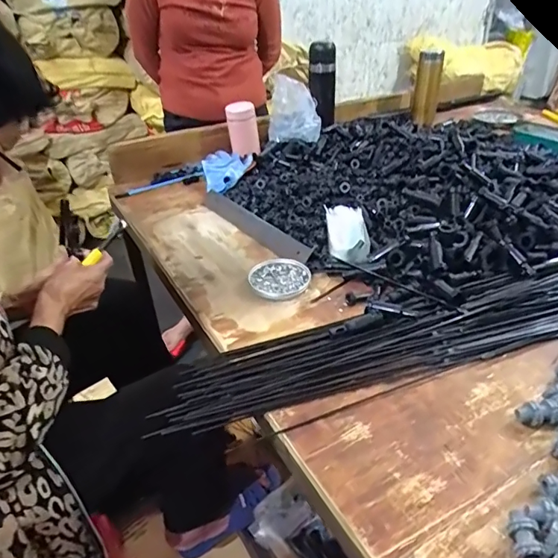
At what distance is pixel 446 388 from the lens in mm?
516

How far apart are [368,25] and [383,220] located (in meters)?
2.278

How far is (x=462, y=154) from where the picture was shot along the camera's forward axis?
829 millimetres

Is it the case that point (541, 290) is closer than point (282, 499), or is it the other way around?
point (541, 290)

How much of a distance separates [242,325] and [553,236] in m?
0.477

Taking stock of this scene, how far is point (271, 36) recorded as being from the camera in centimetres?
136.0

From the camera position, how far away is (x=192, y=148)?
106.3 centimetres

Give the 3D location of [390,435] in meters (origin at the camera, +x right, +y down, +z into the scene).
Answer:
(0.112, 0.157, 0.471)

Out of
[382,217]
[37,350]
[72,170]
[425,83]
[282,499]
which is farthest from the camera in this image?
[72,170]

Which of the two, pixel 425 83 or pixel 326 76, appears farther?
pixel 425 83

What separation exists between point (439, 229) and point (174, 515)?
974 mm

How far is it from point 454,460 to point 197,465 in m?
0.867

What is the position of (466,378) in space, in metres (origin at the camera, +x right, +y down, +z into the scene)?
(0.211, 0.112, 0.528)

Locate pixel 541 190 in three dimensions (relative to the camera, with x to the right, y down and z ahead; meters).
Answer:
(0.428, -0.144, 0.767)

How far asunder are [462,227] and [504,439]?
1.106 ft

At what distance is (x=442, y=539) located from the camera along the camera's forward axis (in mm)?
385

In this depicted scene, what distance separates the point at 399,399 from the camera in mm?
507

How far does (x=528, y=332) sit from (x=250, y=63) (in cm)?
112.7

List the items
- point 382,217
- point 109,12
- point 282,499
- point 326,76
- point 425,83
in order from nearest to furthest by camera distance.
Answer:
point 382,217 < point 282,499 < point 326,76 < point 425,83 < point 109,12

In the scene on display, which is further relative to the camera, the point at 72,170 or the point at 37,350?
the point at 72,170

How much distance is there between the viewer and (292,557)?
34.86 inches

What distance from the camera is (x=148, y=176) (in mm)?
1064

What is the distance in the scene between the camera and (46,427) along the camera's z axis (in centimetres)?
57.2
